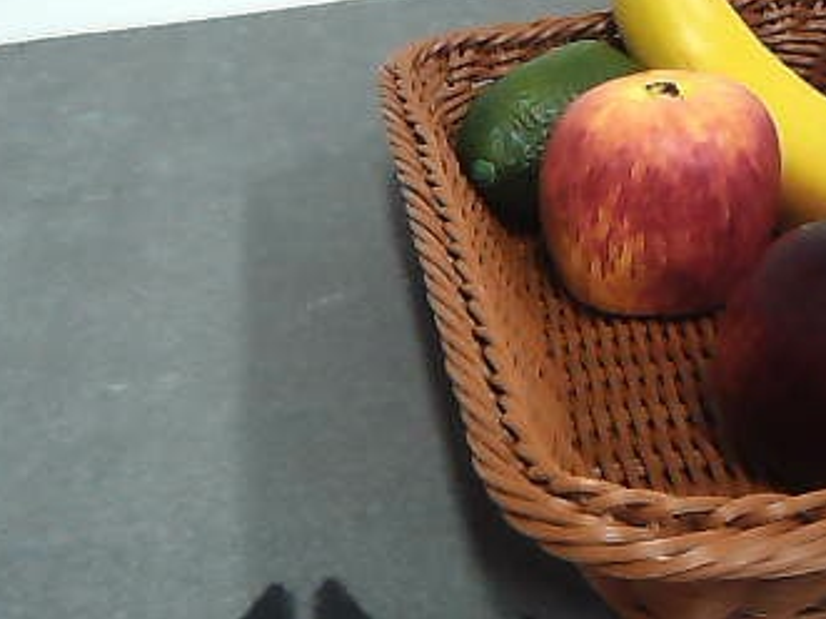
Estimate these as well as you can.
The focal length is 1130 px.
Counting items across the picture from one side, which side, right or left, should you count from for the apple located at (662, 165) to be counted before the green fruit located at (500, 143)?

right

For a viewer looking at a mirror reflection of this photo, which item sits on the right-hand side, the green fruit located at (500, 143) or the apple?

the green fruit

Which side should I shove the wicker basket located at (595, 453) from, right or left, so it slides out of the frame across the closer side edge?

left

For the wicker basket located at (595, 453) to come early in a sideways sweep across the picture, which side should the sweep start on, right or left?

right

